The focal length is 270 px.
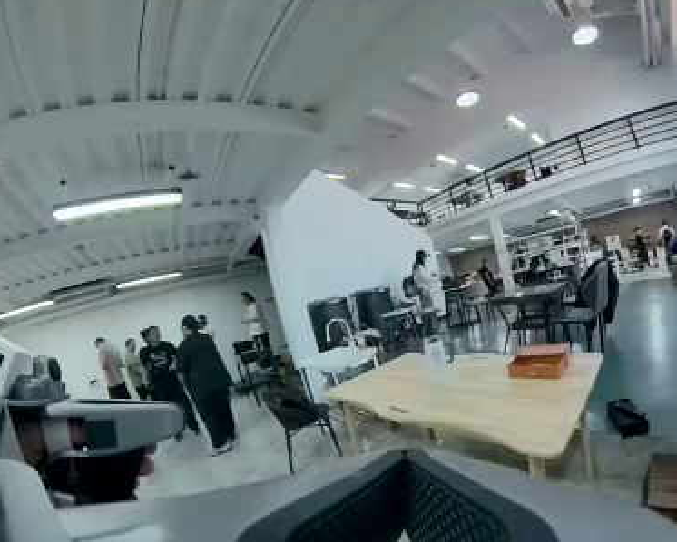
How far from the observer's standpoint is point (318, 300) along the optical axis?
13.038ft

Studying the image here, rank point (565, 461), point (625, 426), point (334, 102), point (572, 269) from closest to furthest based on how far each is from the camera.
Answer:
point (625, 426) < point (565, 461) < point (334, 102) < point (572, 269)

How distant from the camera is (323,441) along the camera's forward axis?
2.269m

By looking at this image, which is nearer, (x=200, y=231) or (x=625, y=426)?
(x=625, y=426)

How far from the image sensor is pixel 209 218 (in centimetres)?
367.6

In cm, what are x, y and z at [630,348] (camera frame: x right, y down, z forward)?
(239.3, 56.3, 140.6)

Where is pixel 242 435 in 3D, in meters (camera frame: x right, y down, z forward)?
(-1.291, 1.969, 3.086)

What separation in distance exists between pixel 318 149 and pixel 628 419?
294.6cm

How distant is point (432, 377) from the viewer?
1.214 meters

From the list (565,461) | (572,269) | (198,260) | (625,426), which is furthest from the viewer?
(198,260)

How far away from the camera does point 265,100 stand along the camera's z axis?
209.3 centimetres

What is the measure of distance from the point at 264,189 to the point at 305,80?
1.744m

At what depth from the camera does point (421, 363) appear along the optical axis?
1625mm

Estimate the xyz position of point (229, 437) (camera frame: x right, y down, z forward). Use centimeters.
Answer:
(-139.4, 190.0, 293.8)

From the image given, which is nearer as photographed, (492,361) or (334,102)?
(492,361)

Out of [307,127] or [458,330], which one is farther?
[458,330]

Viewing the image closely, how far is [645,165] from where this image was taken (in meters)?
3.170

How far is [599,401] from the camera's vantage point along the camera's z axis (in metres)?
1.022

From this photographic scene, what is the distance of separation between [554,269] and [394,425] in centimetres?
376.3

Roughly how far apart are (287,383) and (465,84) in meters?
7.748

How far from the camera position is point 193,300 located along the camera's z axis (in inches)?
214.16

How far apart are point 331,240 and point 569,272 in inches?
157.34

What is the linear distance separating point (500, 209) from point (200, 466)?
24.151ft
